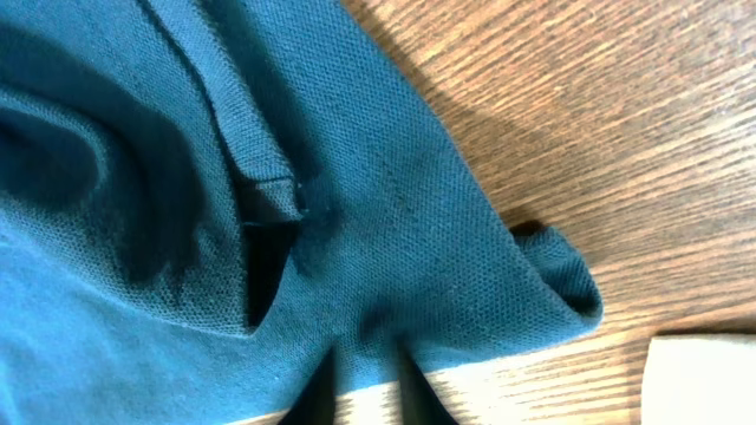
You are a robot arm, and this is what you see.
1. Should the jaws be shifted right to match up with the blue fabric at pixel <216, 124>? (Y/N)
N
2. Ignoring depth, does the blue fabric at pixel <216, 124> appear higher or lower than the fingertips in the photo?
higher
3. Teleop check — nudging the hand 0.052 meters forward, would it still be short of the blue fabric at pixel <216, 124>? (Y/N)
N
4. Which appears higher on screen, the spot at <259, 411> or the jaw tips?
the jaw tips
